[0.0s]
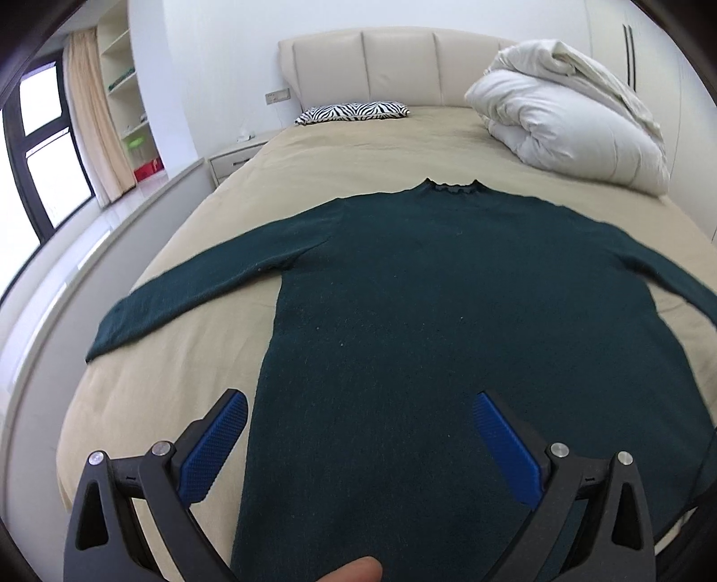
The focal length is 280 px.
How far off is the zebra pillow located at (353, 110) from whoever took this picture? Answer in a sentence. The camera is separated from the zebra pillow located at (353, 110) by 1111 mm.
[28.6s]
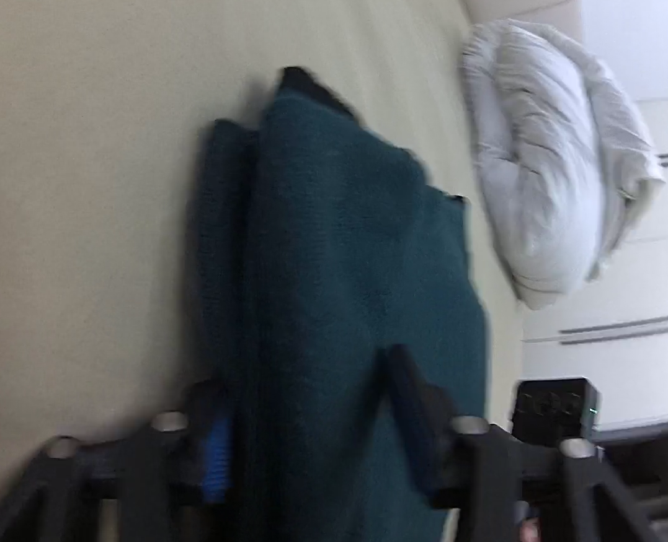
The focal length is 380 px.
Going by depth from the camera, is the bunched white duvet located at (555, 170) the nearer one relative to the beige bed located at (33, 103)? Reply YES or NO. NO
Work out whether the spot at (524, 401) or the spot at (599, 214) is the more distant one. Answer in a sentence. Checking the spot at (524, 401) against the spot at (599, 214), the farther from the camera turns out to be the spot at (599, 214).
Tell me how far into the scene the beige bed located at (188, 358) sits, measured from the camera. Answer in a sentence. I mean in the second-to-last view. The camera's distance to the beige bed located at (188, 358) comes out to 231 mm.
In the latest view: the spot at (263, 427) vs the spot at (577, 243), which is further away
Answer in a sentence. Between the spot at (577, 243) and the spot at (263, 427), the one that lies farther from the camera is the spot at (577, 243).
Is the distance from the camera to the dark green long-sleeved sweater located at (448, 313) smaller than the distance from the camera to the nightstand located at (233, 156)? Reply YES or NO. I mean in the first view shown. YES
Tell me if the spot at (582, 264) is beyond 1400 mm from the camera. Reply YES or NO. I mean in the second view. NO
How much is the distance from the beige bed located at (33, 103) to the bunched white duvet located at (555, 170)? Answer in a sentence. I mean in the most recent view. The vector from the beige bed located at (33, 103) to the bunched white duvet located at (555, 170) has a length of 671 mm.
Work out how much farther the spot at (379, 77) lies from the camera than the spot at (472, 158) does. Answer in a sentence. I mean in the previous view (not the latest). From the viewpoint, the spot at (379, 77) is farther than the spot at (472, 158) by approximately 628 mm.
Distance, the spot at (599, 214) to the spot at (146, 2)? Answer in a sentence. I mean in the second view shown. The 3D distance between the spot at (599, 214) and the spot at (146, 2) comes to 790 mm.
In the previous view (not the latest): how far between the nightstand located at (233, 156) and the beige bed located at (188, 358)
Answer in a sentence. From the nightstand located at (233, 156) to the beige bed located at (188, 358) it is 1673 mm.
